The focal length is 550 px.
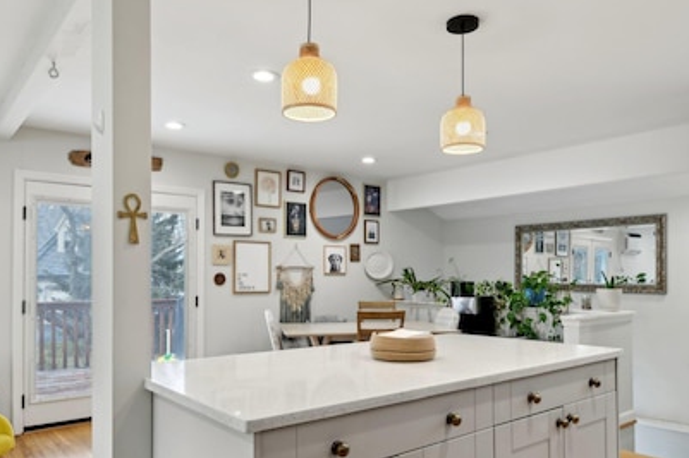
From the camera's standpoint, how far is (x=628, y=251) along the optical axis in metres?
5.51

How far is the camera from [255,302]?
213 inches

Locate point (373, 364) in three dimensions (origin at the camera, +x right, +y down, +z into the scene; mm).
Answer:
(109, 512, 2039)

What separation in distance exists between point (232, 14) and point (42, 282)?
2.99 meters

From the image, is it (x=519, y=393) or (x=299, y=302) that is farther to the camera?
(x=299, y=302)

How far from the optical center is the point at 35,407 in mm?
4238

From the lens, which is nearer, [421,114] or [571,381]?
[571,381]

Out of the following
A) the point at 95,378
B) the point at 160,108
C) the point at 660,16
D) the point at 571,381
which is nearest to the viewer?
the point at 95,378

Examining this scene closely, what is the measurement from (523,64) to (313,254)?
329 cm

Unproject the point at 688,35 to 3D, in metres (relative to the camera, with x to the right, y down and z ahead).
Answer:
(1.66, -0.93, 2.79)

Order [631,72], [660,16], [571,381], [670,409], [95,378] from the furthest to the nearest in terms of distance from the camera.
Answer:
[670,409] → [631,72] → [660,16] → [571,381] → [95,378]

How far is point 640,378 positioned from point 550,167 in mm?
2320

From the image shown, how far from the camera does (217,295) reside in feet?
16.9

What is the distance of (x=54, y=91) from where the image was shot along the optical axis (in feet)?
11.6

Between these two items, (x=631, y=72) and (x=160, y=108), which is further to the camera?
(x=160, y=108)

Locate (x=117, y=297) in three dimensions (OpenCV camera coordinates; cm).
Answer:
(-70, 21, 168)

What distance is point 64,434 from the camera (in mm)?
4117

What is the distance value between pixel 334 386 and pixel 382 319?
9.79ft

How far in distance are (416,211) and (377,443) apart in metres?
5.47

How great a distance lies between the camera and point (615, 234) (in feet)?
18.3

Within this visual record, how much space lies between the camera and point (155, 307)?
4931 millimetres

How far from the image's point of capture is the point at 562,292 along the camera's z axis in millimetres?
5879

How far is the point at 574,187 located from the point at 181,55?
3.49 meters
